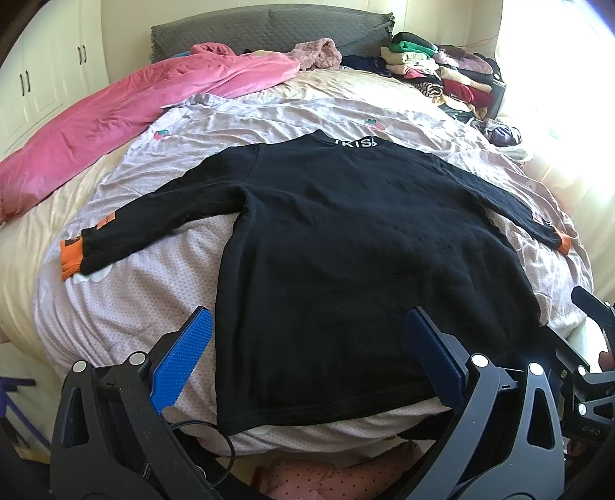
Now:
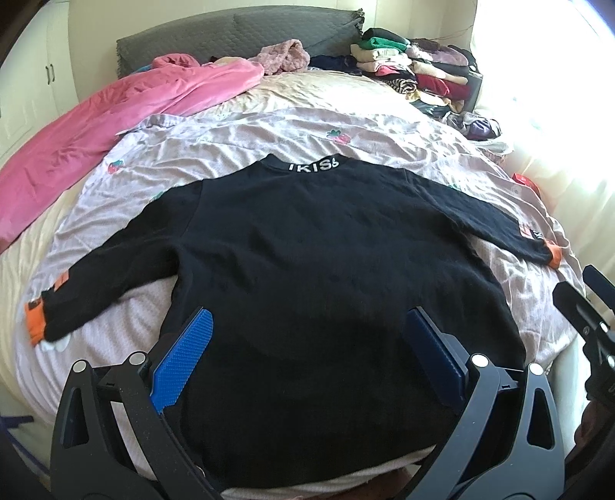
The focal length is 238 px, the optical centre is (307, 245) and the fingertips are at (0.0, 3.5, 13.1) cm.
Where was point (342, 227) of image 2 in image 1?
[383, 190]
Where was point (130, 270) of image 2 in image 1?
[192, 205]
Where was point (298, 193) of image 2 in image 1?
[344, 161]
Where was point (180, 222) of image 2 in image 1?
[241, 172]
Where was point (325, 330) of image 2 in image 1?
[376, 259]
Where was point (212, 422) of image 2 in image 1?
[266, 339]
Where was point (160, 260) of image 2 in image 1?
[224, 197]
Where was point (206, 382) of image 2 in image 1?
[265, 298]
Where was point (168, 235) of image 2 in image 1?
[230, 180]
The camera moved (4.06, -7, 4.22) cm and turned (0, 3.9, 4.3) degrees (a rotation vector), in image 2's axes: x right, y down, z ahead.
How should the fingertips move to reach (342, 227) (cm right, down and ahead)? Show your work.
Match in image 1: (383, 190)
Lens distortion: too large to triangulate
Depth by eye ≈ 30.8 cm
Right of the camera = (x − centre x) × depth ÷ focal length = (342 − 307) × 30.8 ÷ 238 = 4.5 cm
Down from the camera = (y − centre y) × depth ÷ focal length = (227 − 245) × 30.8 ÷ 238 = -2.3 cm
Offset = (right, down, depth) − fingertips = (4.5, -2.3, 30.8) − (0.0, 3.5, 13.1) = (4.5, -5.8, 17.7) cm
If I closed now, would that point be between the fingertips? no
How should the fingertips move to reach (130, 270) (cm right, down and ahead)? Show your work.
Match in image 1: (192, 205)
Lens distortion: too large to triangulate
Depth by eye ≈ 22.9 cm
Right of the camera ≈ -21.5 cm
Down from the camera ≈ 3.1 cm
Offset = (right, down, depth) − fingertips = (-21.5, 3.1, 22.9) − (0.0, 3.5, 13.1) = (-21.5, -0.4, 9.8) cm
If I closed now, would that point be between the fingertips? no
